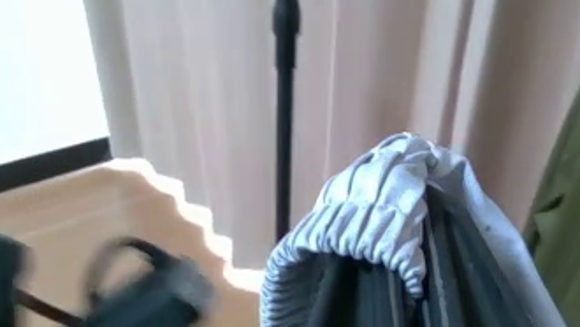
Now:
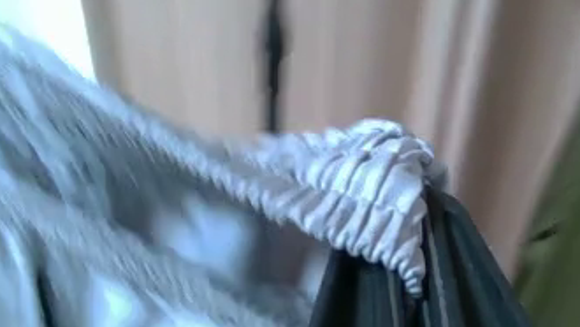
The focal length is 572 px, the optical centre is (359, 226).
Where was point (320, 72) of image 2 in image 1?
[329, 52]
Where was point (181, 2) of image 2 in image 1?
out of view
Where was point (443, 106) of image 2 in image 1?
[452, 81]
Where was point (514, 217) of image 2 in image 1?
[522, 189]
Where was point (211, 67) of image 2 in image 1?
[219, 51]
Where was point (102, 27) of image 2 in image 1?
[108, 15]
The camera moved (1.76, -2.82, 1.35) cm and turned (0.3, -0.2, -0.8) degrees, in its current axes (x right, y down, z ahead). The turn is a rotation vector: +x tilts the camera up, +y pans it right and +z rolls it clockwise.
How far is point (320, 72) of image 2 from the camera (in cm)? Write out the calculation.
Same point in image 1: (329, 52)
Lens distortion: small
Corrected for the turn = (329, 52) rotated by (-0.3, 0.2, 0.8) degrees = (333, 55)
Parallax in y = 55 - 72 = -17 px
Pixels from centre = 55 - 226 = -171 px
Depth = (focal length × move down - pixels from centre × move ahead) / parallax = (572 × (-2.82) - (-171) × 1.35) / (-17) = (-1613.04 - (-230.85)) / (-17) = -1382.19 / (-17) = 81.3 cm
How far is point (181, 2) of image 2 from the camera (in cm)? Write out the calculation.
Same point in image 1: out of view, so can't triangulate
Depth ≈ 88.5 cm
